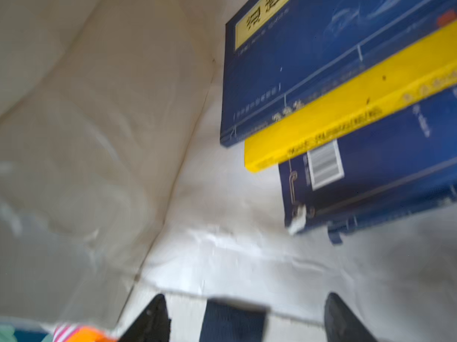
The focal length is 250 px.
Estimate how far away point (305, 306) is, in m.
0.165
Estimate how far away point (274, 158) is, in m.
0.179
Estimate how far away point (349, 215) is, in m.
0.147
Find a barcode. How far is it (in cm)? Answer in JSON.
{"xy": [325, 159], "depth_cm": 16.5}
